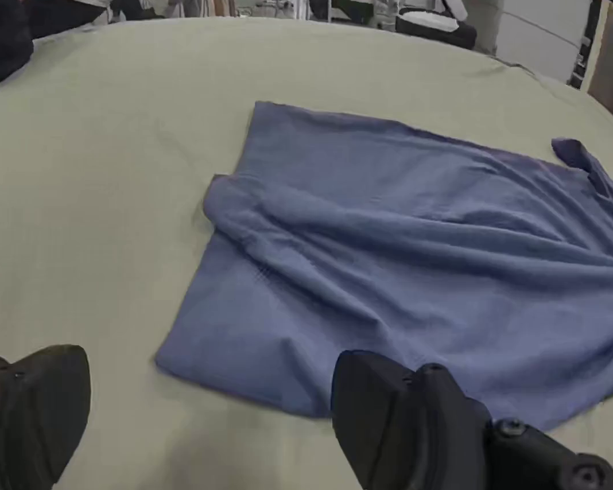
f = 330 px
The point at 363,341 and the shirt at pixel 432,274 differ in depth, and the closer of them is the point at 363,341.
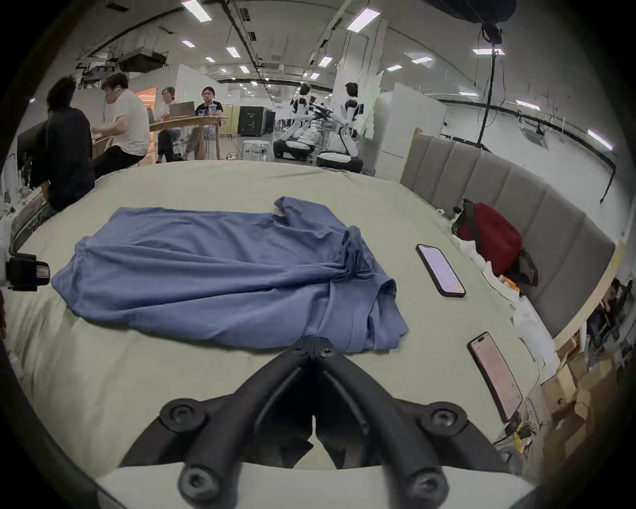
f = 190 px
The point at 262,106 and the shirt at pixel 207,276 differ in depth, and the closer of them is the shirt at pixel 207,276.
